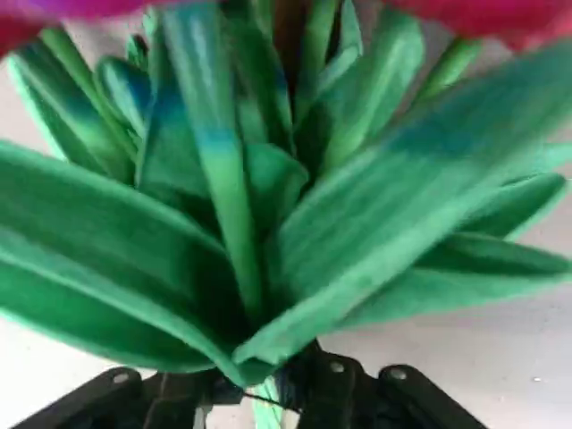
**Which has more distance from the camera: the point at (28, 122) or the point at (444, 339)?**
the point at (444, 339)

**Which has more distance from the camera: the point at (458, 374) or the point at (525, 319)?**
the point at (458, 374)

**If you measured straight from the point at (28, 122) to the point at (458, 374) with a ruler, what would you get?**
around 23.0 centimetres

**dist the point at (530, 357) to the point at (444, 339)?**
around 4.1 centimetres

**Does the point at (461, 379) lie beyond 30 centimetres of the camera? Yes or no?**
no

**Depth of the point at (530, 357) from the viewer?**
around 16.4 centimetres

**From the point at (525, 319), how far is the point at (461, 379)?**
around 5.3 centimetres

